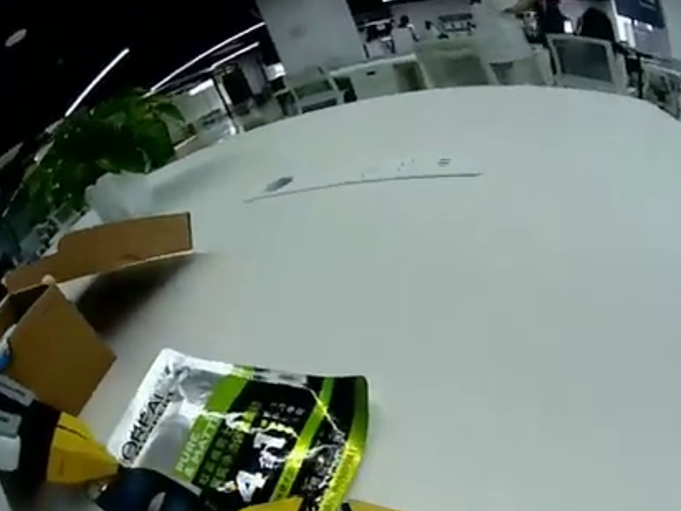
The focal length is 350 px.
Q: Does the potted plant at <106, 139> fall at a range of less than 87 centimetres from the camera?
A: Yes.
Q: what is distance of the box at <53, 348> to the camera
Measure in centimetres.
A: 19.9
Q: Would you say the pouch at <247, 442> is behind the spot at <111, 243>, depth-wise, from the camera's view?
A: No.
